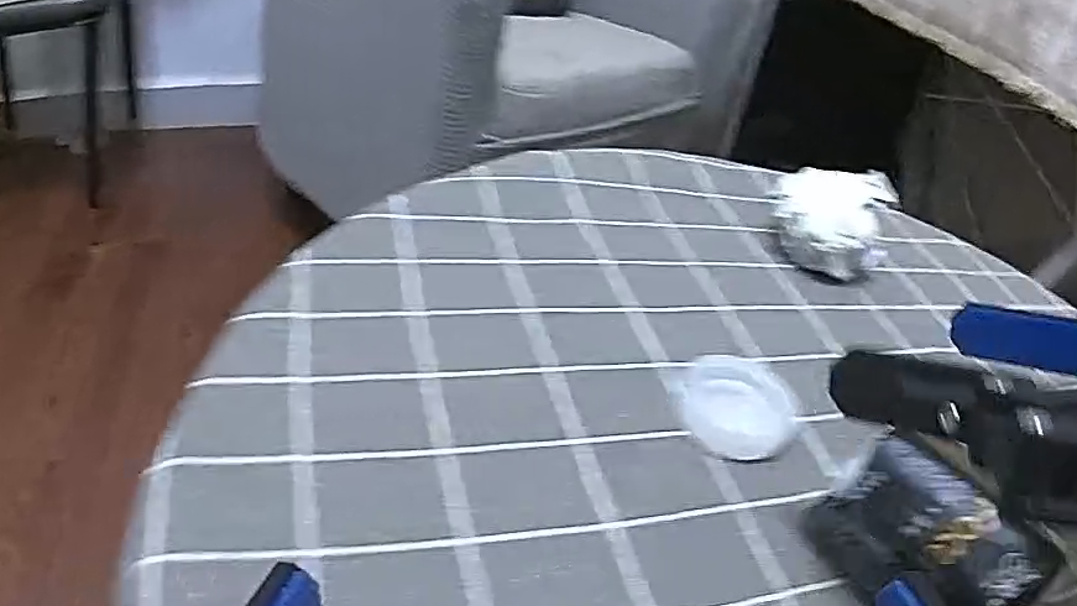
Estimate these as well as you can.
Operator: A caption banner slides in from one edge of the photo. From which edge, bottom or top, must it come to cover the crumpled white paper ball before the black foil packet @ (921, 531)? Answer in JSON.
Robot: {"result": "top"}
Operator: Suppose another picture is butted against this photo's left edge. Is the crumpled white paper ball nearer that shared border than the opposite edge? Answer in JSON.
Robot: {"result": "no"}
